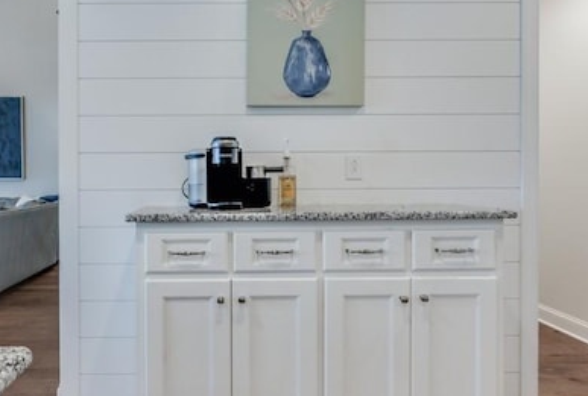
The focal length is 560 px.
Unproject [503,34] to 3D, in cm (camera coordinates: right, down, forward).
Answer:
(97, -76, 254)

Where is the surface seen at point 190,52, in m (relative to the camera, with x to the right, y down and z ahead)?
(-0.47, -0.67, 2.60)

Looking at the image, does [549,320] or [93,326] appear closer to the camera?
[93,326]

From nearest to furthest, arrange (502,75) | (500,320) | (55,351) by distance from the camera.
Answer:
1. (500,320)
2. (502,75)
3. (55,351)

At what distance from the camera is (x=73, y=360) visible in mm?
2635

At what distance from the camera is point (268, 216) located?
203 cm

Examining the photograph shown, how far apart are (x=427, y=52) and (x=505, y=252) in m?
0.99

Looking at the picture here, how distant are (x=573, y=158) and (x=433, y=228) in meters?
2.14

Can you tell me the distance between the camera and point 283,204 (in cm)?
245

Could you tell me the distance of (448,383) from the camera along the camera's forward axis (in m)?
2.02

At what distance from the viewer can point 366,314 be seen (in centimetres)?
204

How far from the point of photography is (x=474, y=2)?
100 inches

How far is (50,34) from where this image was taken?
7422mm

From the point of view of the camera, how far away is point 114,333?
2626 millimetres

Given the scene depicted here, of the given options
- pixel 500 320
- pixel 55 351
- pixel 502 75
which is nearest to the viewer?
pixel 500 320

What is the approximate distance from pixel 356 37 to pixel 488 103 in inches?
26.9

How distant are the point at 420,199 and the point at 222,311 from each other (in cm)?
107

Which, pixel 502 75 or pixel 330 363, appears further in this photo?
pixel 502 75

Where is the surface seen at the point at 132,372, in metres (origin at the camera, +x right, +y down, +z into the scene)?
(-0.74, 0.80, 2.63)

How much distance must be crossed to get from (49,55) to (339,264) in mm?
6655

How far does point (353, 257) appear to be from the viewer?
2.05 metres

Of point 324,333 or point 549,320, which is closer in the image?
point 324,333

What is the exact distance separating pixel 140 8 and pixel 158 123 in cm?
53
